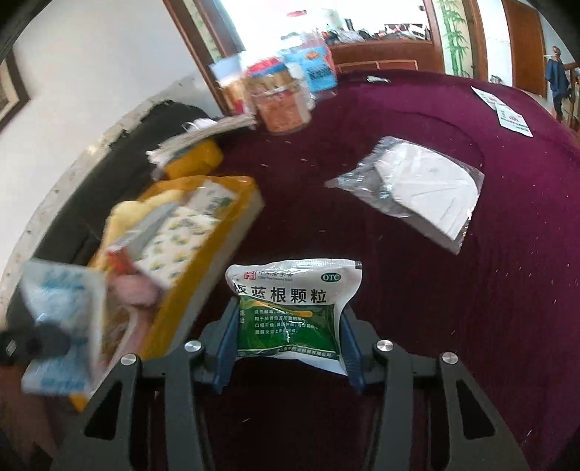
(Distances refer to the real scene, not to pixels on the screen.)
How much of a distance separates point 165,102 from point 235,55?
47.17 inches

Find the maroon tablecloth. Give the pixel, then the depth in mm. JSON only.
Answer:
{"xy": [474, 290], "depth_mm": 115}

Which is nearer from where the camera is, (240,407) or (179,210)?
(240,407)

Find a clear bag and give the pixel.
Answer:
(419, 190)

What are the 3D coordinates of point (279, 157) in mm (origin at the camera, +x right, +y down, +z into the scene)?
(-15, -110, 307)

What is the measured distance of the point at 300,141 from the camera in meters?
0.32

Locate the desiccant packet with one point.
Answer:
[61,319]

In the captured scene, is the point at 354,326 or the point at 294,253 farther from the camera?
the point at 294,253

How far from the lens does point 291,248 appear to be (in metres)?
0.19

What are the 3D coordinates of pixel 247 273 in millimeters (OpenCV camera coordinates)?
(-22, 20, 117)

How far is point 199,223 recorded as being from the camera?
0.616 ft

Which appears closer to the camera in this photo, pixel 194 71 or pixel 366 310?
pixel 366 310

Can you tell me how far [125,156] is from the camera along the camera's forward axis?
950 mm

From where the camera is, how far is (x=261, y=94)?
1.023 feet

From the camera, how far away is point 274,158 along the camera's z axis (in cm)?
30.8

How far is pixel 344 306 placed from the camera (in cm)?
10.6

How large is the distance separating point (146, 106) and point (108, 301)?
5.199 ft

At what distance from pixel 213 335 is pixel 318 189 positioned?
184mm

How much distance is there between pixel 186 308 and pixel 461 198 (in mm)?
253

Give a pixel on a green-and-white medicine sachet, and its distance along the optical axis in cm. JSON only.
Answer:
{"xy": [293, 308], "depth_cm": 11.1}

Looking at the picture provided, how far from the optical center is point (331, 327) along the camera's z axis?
10.3 centimetres
